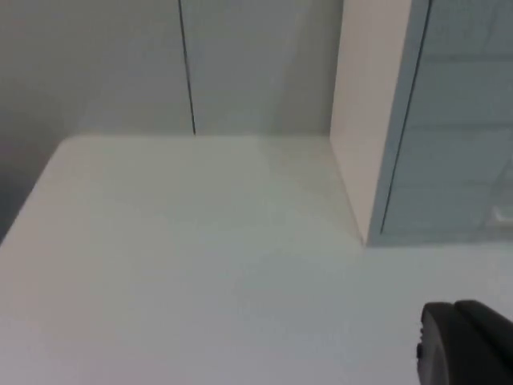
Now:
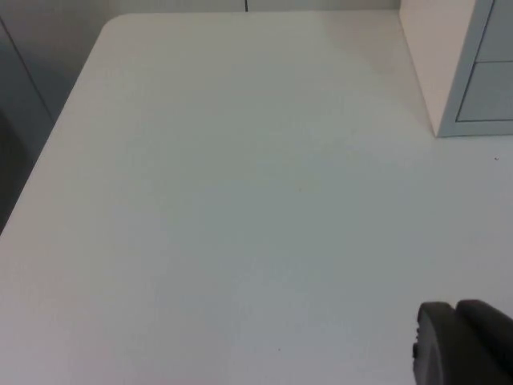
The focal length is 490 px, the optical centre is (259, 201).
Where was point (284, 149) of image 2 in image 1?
[228, 260]
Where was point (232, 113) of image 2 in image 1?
[179, 227]
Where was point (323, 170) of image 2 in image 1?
[265, 280]
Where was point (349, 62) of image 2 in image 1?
[286, 179]
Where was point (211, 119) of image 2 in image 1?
[159, 232]
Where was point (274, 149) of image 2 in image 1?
[219, 261]
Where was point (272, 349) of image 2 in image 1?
out of view
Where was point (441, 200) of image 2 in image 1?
[372, 307]
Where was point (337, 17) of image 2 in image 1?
[275, 139]
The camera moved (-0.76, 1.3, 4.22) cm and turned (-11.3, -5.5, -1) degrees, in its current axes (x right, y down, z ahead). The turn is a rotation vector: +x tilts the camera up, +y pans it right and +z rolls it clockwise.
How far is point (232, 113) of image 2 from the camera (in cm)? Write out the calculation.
In image 1: (179, 227)
Lens distortion: small
Without the rotation = (179, 227) rotated by (11.3, 5.5, 1) degrees = (227, 129)
Parallax in y = 129 − 113 = 16 px
Pixels from centre = 129 − 201 = -72 px
Depth = (focal length × move down − pixels from centre × move ahead) ÷ parallax = (490 × 1.3 − (-72) × 4.22) ÷ 16 = (637 − (-303.84)) ÷ 16 = 940.84 ÷ 16 = 58.8 cm
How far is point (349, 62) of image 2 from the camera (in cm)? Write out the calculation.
In image 1: (286, 179)
Lens distortion: small
Without the rotation = (286, 179) rotated by (11.3, 5.5, 1) degrees = (336, 80)
Parallax in y = 80 − 62 = 18 px
Pixels from centre = 80 − 201 = -121 px
Depth = (focal length × move down − pixels from centre × move ahead) ÷ parallax = (490 × 1.3 − (-121) × 4.22) ÷ 18 = (637 − (-510.62)) ÷ 18 = 1147.62 ÷ 18 = 63.8 cm
